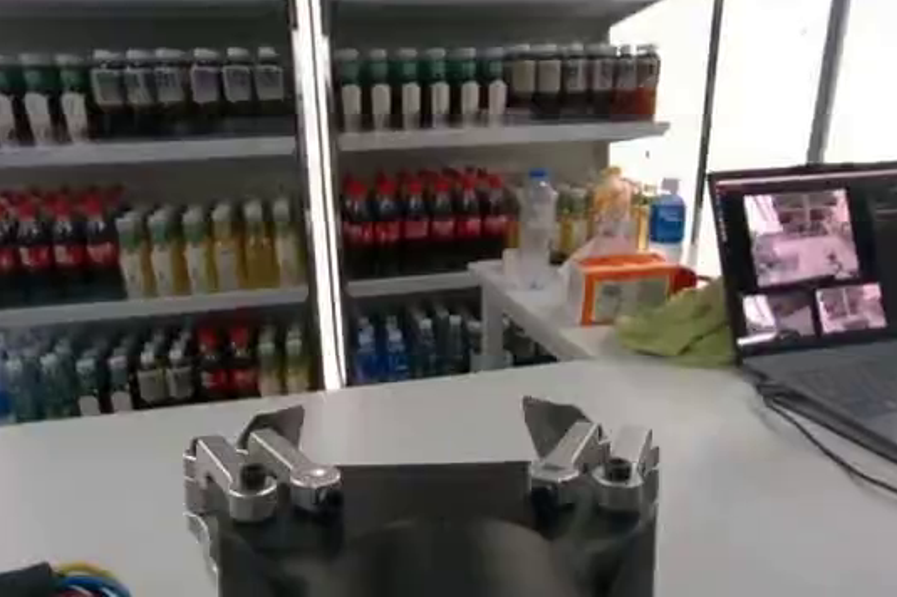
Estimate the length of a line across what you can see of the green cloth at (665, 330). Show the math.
Real size ≈ 13.3 cm
Opposite edges: (621, 338), (726, 321)
Size in the image = √((726 - 621)² + (338 - 321)²) = 106 px
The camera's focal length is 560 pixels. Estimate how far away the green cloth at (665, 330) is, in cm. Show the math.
Distance = focal length · real size / size in the image = 560 · 13.3 / 106 = 70.3 cm
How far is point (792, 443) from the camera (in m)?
0.530
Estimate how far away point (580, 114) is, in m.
1.457
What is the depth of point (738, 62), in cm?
208.2
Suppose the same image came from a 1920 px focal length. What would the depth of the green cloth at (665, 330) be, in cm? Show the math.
Distance = focal length · real size / size in the image = 1920 · 13.3 / 106 = 240.9 cm
